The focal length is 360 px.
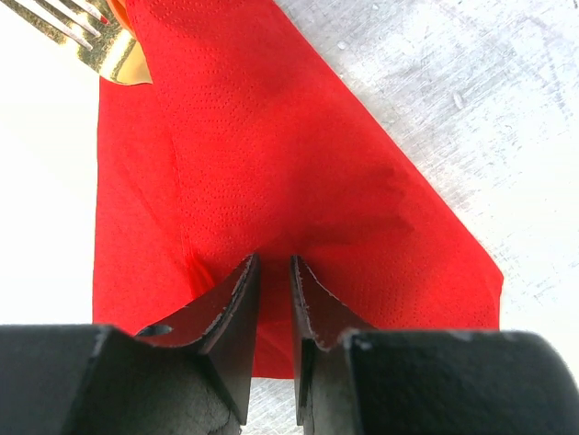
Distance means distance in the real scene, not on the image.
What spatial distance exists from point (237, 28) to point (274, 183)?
58mm

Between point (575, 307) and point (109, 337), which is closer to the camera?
point (109, 337)

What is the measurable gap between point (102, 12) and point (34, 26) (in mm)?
26

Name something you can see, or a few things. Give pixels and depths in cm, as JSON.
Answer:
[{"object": "napkin", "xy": [290, 143], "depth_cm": 13.9}, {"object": "fork tines", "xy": [56, 17], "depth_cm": 13.0}]

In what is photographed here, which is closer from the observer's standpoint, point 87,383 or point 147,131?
point 87,383

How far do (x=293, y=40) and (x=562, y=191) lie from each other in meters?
0.125

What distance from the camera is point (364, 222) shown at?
5.65 inches

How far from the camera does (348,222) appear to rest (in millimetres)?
144

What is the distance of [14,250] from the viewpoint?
5.99 inches

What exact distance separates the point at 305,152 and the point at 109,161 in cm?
7.9

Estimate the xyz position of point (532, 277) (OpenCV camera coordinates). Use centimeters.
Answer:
(10.4, 2.6, 15.4)

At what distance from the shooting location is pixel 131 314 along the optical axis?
0.506 feet

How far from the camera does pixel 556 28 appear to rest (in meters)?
0.137

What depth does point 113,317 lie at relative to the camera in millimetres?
155

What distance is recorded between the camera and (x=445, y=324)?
0.486 feet

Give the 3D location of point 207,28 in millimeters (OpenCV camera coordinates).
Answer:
(-30, -69, 130)

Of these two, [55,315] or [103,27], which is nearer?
[103,27]

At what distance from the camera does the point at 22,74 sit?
14.0 cm
